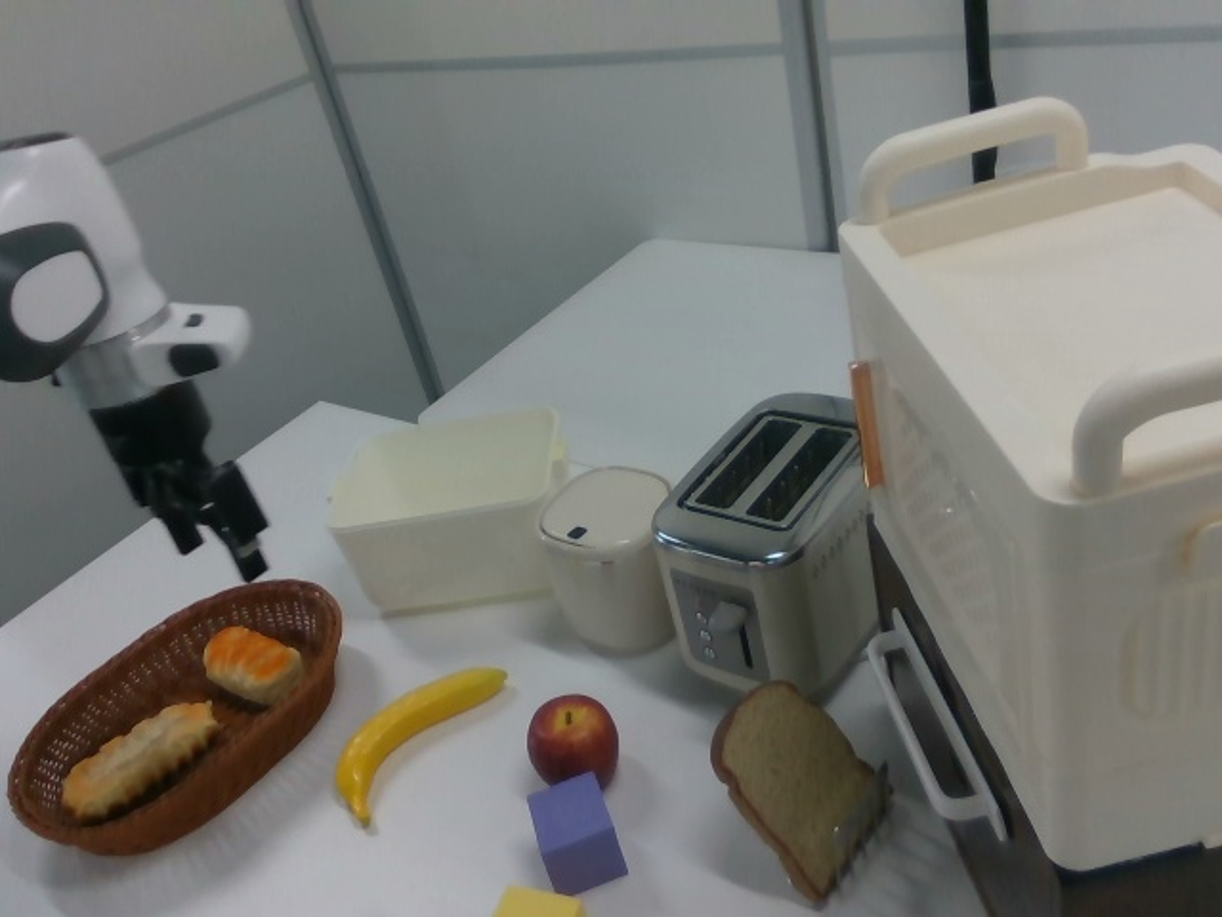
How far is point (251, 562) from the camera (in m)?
0.887
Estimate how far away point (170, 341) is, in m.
0.802
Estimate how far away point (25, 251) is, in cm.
70.0
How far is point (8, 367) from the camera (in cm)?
70.1
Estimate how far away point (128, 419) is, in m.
0.822
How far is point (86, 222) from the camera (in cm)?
75.7
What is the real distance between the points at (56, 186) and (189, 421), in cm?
18.8
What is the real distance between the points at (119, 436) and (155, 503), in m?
0.092
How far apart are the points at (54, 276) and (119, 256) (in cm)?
7.3
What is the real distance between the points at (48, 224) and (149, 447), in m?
0.177
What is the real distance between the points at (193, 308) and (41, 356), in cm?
15.0
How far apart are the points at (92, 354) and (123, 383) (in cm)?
2.8
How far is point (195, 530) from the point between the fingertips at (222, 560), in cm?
4.6
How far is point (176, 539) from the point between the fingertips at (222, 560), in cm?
4.7
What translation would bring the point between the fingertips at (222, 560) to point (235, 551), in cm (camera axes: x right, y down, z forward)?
2.7, -1.2, -5.0
